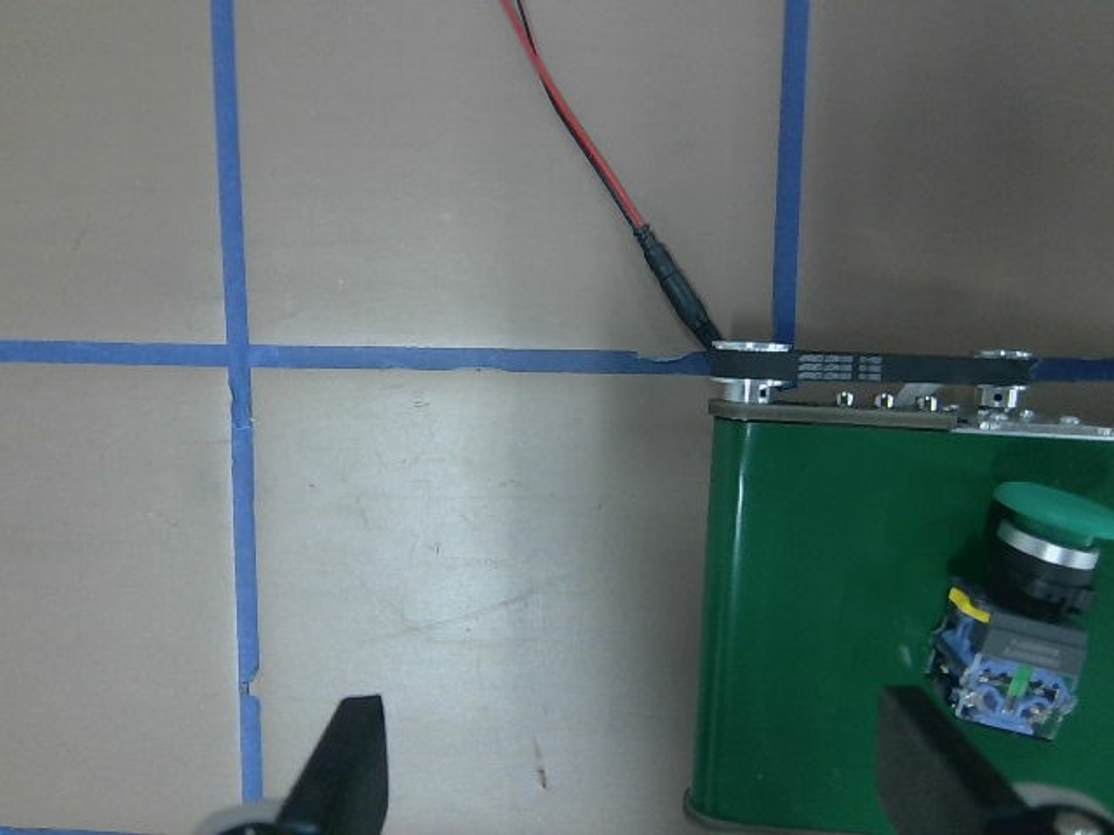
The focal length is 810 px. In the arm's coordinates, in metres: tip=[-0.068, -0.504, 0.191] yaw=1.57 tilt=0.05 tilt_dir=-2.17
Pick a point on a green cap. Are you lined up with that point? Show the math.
Green cap: pixel (1069, 521)
Where the gripper would land: (611, 511)
Error right in the picture ~ 0.155 m
Error up in the picture ~ 0.010 m
Picture right, in the arm's axes = (cos(yaw), sin(yaw)) = (cos(1.57), sin(1.57)) = (0.001, 1.000)
Picture up, in the arm's axes = (-sin(yaw), cos(yaw)) = (-1.000, 0.001)
Move = error right * picture right + error up * picture up = 0.155 * (0.001, 1.000) + 0.010 * (-1.000, 0.001) = (-0.010, 0.155) m
Goal = tip + move = (-0.068, -0.504) + (-0.010, 0.155) = (-0.078, -0.349) m
Distance to move = sqrt((-0.010)**2 + 0.155**2) = 0.155 m
Lined up (within 0.02 m)? 0.155 >= 0.02, so no
